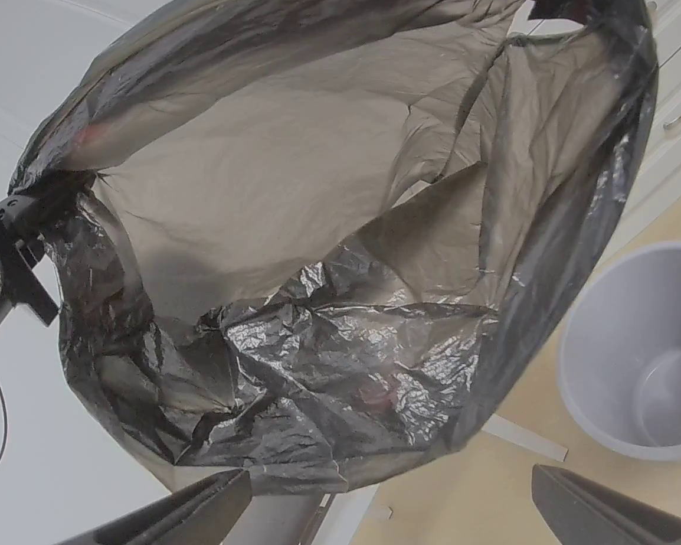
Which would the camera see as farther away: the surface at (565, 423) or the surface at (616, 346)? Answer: the surface at (565, 423)
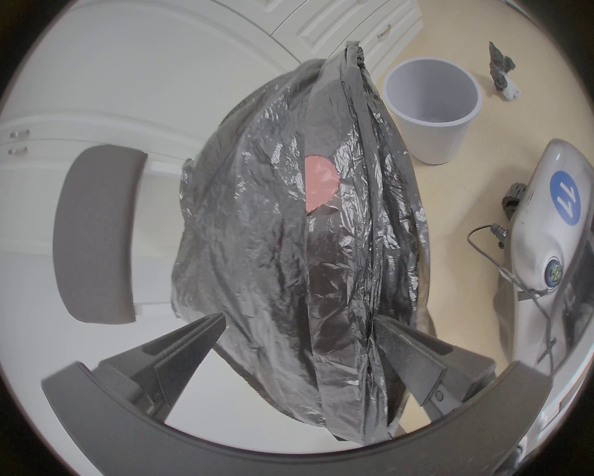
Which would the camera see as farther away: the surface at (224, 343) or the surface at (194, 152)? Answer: the surface at (194, 152)
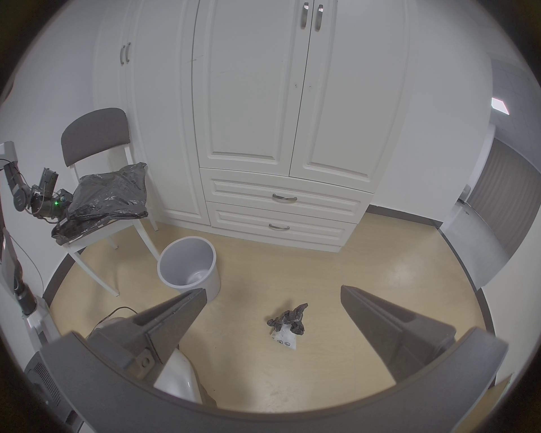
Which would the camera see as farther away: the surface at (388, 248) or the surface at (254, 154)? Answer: the surface at (388, 248)
